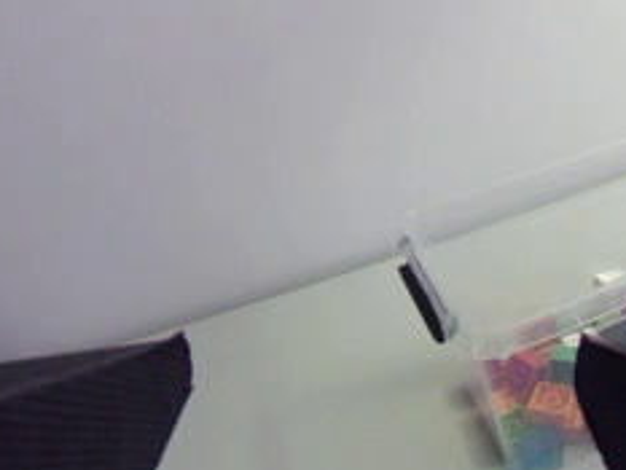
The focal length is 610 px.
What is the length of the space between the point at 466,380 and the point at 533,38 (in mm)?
436

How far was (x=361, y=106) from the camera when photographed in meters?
0.713

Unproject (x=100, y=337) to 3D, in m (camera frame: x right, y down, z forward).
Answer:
(-0.293, 0.141, 0.795)

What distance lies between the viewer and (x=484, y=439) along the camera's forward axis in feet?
1.571

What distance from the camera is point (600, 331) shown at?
351mm

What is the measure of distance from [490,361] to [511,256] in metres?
0.169

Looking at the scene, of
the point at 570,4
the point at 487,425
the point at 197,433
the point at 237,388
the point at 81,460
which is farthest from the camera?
the point at 570,4

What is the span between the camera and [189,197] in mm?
732

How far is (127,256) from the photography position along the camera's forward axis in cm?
75.2

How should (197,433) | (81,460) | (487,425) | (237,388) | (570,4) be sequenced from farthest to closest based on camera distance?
1. (570,4)
2. (237,388)
3. (197,433)
4. (487,425)
5. (81,460)

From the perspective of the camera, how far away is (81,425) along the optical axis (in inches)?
2.85

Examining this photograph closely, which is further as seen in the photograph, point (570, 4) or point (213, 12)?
point (570, 4)

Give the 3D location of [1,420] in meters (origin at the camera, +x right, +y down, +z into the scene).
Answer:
(-0.034, 0.020, 0.058)

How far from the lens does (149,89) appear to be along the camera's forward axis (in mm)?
672

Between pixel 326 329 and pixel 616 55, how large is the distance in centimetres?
52.8

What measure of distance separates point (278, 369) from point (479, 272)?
260 mm

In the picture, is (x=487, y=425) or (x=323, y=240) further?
(x=323, y=240)

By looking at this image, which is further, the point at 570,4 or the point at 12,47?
the point at 570,4

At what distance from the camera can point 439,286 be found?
1.290ft

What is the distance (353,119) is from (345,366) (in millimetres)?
292

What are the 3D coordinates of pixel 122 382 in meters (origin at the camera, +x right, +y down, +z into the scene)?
(-0.027, 0.021, 0.082)

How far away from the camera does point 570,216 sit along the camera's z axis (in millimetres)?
499

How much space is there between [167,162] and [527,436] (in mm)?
505
